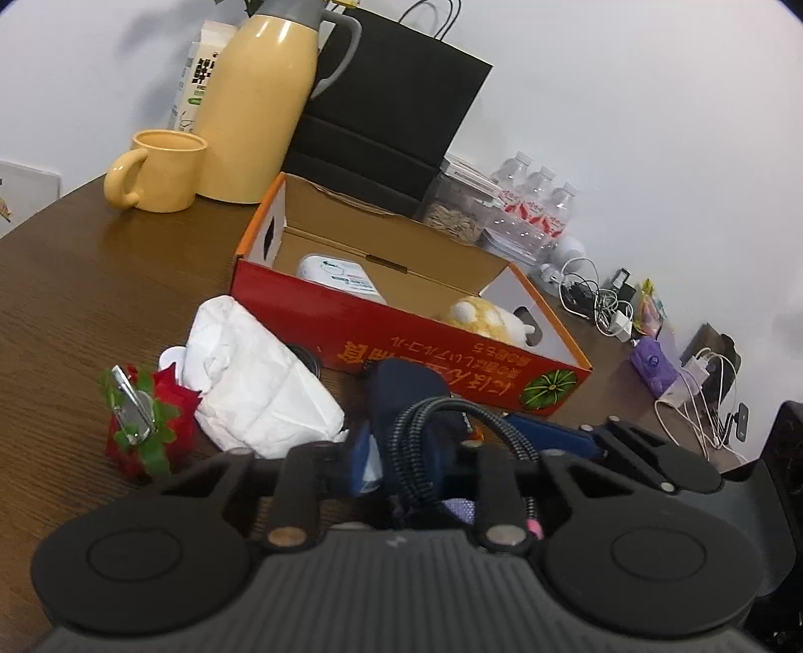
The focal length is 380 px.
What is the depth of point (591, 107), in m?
0.60
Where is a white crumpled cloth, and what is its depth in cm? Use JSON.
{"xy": [256, 381], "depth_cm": 20.8}
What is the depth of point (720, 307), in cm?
94.8
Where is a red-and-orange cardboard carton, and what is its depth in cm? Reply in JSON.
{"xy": [451, 346], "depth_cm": 28.1}
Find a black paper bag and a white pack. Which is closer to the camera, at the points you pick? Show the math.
Black paper bag: pixel (386, 101), depth ≈ 50.7 cm
White pack: pixel (336, 274), depth ≈ 31.2 cm
Comparison: 31.2 < 50.7
Answer: white pack
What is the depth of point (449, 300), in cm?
48.9
